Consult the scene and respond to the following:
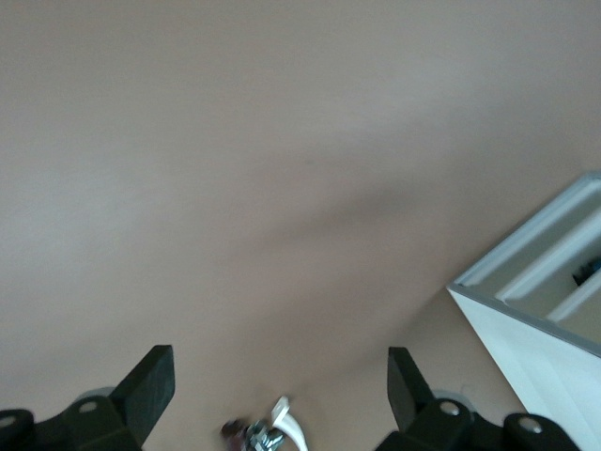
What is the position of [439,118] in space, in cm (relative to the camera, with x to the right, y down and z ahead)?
(17.8, -14.5, 47.6)

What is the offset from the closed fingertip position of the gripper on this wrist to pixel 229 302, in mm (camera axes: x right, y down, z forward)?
(-81, 27, 284)

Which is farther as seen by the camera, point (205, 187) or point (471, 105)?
point (471, 105)

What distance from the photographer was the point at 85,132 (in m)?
0.392

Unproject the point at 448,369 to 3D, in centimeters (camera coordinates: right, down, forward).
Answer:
(21.1, 20.4, 52.7)

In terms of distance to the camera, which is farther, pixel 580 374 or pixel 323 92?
pixel 323 92

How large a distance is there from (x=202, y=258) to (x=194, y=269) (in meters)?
0.015

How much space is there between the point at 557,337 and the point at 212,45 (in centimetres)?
46.6

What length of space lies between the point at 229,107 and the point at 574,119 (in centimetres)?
48.7

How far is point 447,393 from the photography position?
532mm

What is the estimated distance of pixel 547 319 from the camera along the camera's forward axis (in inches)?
14.20

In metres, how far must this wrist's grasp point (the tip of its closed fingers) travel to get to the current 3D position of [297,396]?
0.356

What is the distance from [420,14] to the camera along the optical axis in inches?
17.87

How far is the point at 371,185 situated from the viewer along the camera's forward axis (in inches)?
18.42

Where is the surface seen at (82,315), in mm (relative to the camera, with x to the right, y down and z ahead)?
(-254, 98, 414)

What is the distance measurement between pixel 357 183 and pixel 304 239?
9.7 cm

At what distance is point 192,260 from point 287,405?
0.226 metres

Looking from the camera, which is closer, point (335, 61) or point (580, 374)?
point (580, 374)

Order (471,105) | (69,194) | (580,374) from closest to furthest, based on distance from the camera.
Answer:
1. (580,374)
2. (69,194)
3. (471,105)

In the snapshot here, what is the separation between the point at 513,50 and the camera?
19.16 inches

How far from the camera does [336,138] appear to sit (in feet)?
1.479

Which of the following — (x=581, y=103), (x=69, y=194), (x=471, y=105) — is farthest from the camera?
(x=581, y=103)

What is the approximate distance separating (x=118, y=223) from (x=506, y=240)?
510 mm

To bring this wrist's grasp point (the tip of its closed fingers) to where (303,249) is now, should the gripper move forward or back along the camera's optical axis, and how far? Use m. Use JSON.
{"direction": "forward", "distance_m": 0.295}

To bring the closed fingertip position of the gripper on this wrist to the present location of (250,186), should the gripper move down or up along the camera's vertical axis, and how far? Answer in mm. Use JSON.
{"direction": "up", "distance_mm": 114}

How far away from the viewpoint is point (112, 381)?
430 millimetres

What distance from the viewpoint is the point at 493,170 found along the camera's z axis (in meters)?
0.503
